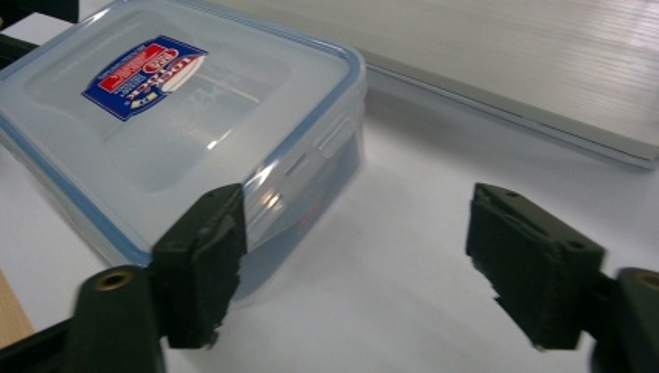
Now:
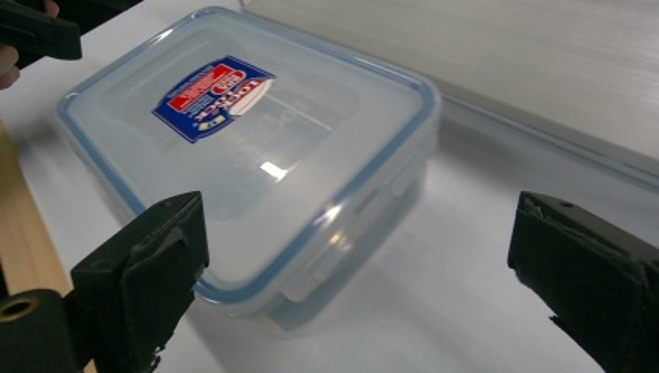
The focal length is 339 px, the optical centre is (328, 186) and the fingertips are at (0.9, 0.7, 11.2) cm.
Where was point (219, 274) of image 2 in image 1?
[149, 239]
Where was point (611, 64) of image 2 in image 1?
[528, 34]
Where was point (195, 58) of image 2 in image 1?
[126, 39]
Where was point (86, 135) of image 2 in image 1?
[10, 122]
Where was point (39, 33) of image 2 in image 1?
out of view
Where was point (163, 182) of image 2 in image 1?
[96, 160]
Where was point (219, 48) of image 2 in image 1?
[152, 29]
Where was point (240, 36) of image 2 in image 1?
[172, 16]
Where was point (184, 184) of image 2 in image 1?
[117, 160]
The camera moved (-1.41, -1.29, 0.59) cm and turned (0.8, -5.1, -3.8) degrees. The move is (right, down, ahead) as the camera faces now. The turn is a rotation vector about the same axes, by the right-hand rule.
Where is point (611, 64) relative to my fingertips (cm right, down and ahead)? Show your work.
In image 1: (528, 34)
Lens distortion: small
Corrected for the turn = (528, 34) rotated by (-0.8, 5.1, 3.8) degrees = (580, 46)
Disparity in x = 580 - 611 = -31 px
Pixels from centre = 580 - 328 = 252 px
Depth = (focal length * move right - pixels from centre * move ahead) / disparity = (339 * (-1.41) - 252 * 0.59) / (-31) = (-477.99 - 148.68) / (-31) = -626.67 / (-31) = 20.2 cm
Right of the camera = (x - centre x) * depth / focal length = (611 - 328) * 20.2 / 339 = 16.9 cm
Down from the camera = (y - centre y) * depth / focal length = (64 - 186) * 20.2 / 339 = -7.3 cm
From the fingertips = (right, down, depth) - fingertips = (16.9, -7.3, 20.2) - (0.9, 0.7, 11.2) = (16.0, -8.0, 9.0) cm
Is that point where the fingertips would close? no
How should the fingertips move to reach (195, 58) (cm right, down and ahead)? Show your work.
In image 1: (126, 39)
Lens distortion: small
Corrected for the turn = (126, 39) rotated by (-0.8, 5.1, 3.8) degrees = (175, 40)
Disparity in x = 175 - 195 = -20 px
Pixels from centre = 175 - 328 = -153 px
Depth = (focal length * move right - pixels from centre * move ahead) / disparity = (339 * (-1.41) - (-153) * 0.59) / (-20) = (-477.99 - (-90.27)) / (-20) = -387.72 / (-20) = 19.4 cm
Right of the camera = (x - centre x) * depth / focal length = (195 - 328) * 19.4 / 339 = -7.6 cm
Down from the camera = (y - centre y) * depth / focal length = (58 - 186) * 19.4 / 339 = -7.3 cm
From the fingertips = (right, down, depth) - fingertips = (-7.6, -7.3, 19.4) - (0.9, 0.7, 11.2) = (-8.5, -8.0, 8.2) cm
Is that point where the fingertips would close? no
